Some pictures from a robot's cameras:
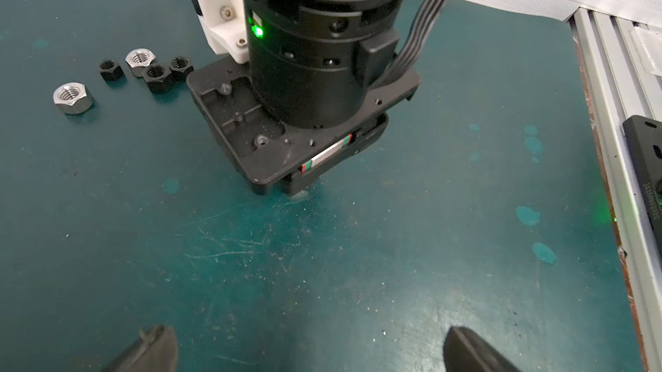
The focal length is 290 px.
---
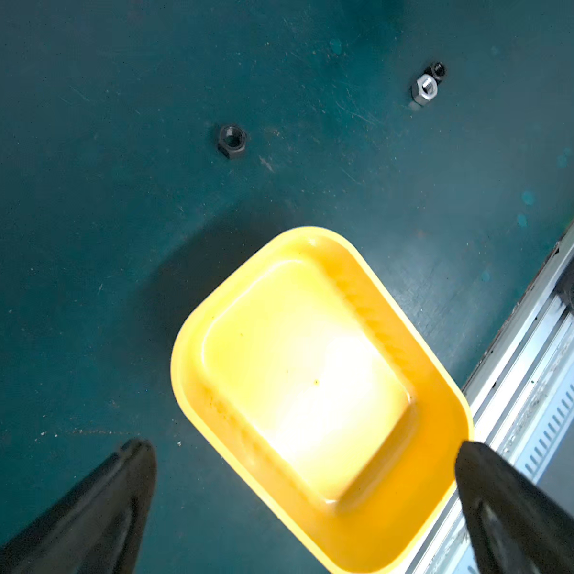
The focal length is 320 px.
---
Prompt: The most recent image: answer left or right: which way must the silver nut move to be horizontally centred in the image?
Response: left

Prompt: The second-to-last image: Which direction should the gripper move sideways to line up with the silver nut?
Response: left

